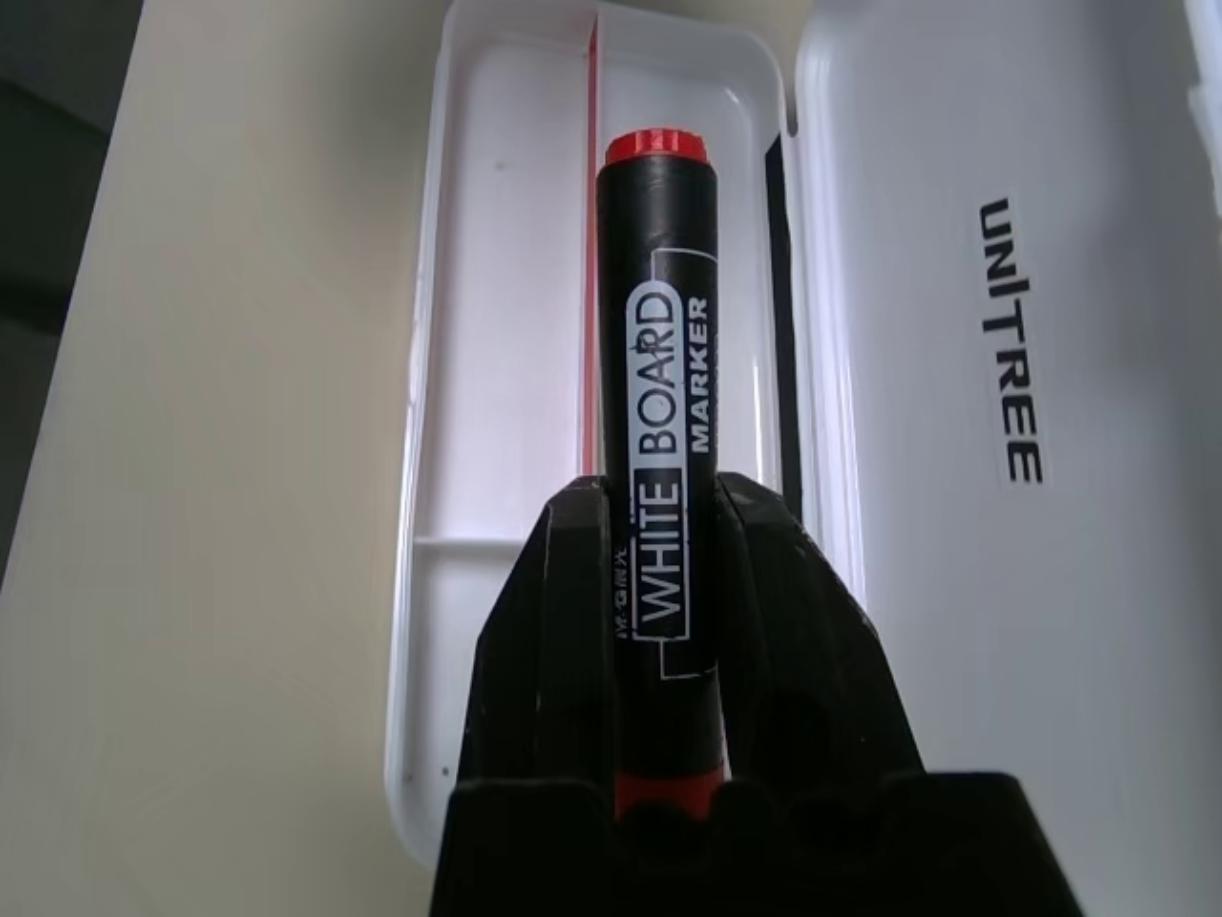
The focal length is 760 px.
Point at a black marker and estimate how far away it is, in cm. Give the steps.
Pixel: (655, 180)
Opposite edges: (608, 473), (715, 472)
Size in the image = sqrt((715 - 608)**2 + (473 - 472)**2) = 107 px
Actual size ~ 1.6 cm
Depth = focal length * actual size / size in the image = 760 * 1.6 / 107 = 11.4 cm
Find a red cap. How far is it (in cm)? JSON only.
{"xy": [655, 142], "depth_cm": 10.5}
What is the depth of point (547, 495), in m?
0.163
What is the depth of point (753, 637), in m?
0.083
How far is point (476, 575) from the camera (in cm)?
15.6
